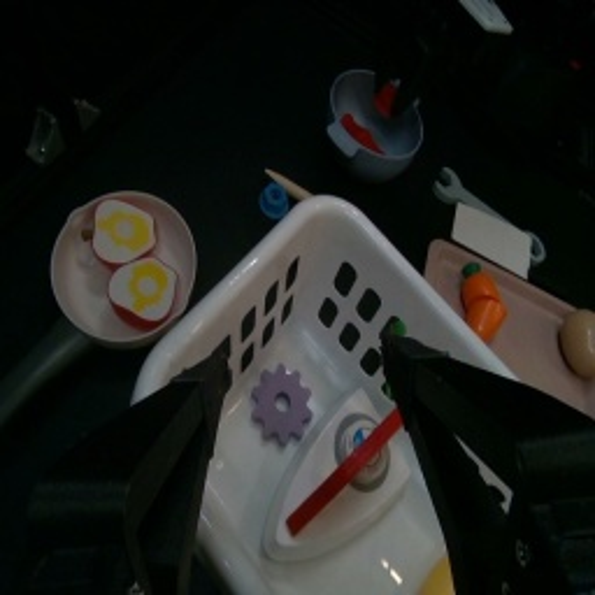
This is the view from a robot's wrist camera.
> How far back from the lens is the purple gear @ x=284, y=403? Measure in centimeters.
30.6 cm
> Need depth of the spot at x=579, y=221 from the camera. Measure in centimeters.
49.1 cm
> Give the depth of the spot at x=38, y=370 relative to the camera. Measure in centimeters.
27.4 cm
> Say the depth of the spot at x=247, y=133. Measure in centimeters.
43.7 cm
